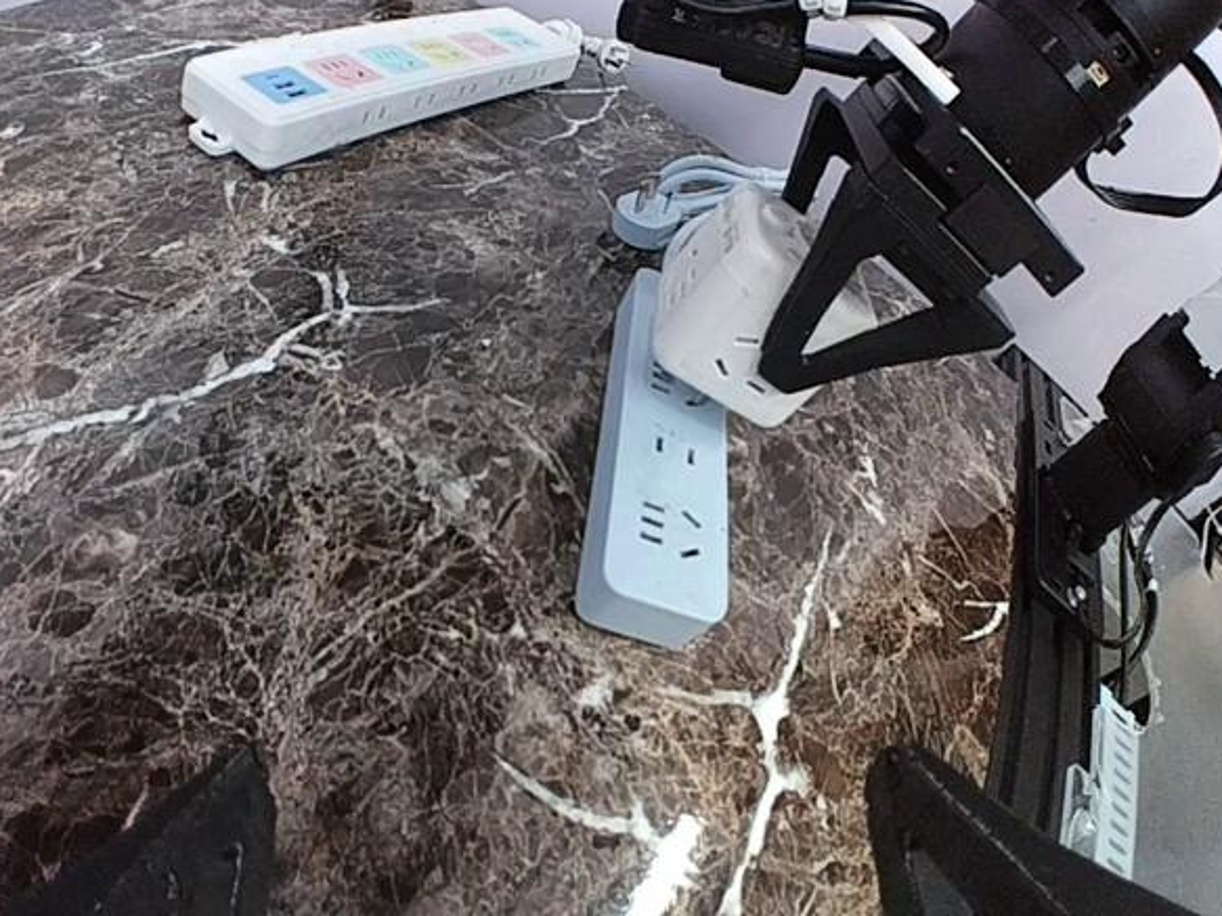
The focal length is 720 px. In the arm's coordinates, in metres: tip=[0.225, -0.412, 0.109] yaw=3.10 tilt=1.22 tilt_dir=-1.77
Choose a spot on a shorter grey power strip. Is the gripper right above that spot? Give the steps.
Shorter grey power strip: pixel (652, 585)
Where the gripper would land: (430, 870)
Offset right in the picture ≈ 0.056 m
Offset up in the picture ≈ 0.084 m
Picture right, in the arm's axes = (cos(yaw), sin(yaw)) = (cos(3.10), sin(3.10)) = (-0.999, 0.042)
Picture up, in the arm's axes = (-sin(yaw), cos(yaw)) = (-0.042, -0.999)
Move = offset right × picture right + offset up × picture up = 0.056 × (-0.999, 0.042) + 0.084 × (-0.042, -0.999) = (-0.059, -0.082) m
Goal = tip + move = (0.225, -0.412) + (-0.059, -0.082) = (0.166, -0.494) m
Length of the move = √((-0.059)² + (-0.082)²) = 0.101 m
Lined up (within 0.02 m)? 0.101 ≥ 0.02, so no
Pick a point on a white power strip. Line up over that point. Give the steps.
White power strip: pixel (284, 99)
Where the gripper would land: (430, 870)
Offset right in the picture ≈ -0.121 m
Offset up in the picture ≈ 0.293 m
Picture right, in the arm's axes = (cos(yaw), sin(yaw)) = (cos(3.10), sin(3.10)) = (-0.999, 0.042)
Picture up, in the arm's axes = (-sin(yaw), cos(yaw)) = (-0.042, -0.999)
Move = offset right × picture right + offset up × picture up = -0.121 × (-0.999, 0.042) + 0.293 × (-0.042, -0.999) = (0.109, -0.298) m
Goal = tip + move = (0.225, -0.412) + (0.109, -0.298) = (0.334, -0.710) m
Length of the move = √(0.109² + (-0.298)²) = 0.317 m
Lined up to begin with (within 0.02 m)? 0.317 ≥ 0.02, so no
